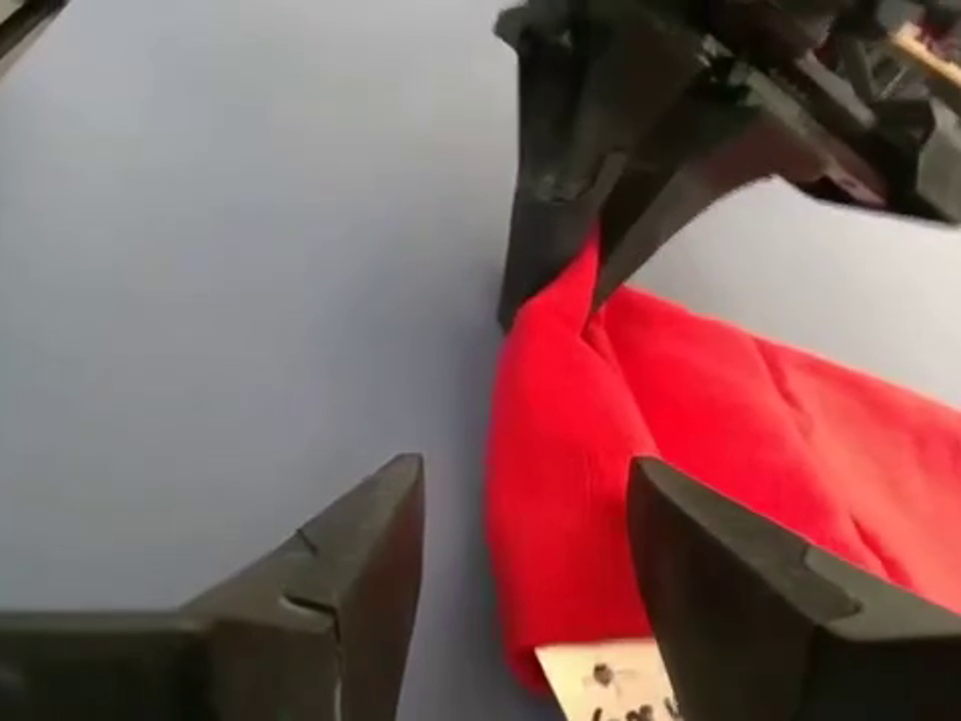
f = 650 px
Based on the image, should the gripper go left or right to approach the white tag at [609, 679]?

right

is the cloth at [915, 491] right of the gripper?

Yes.

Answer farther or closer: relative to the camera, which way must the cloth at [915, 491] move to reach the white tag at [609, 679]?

closer

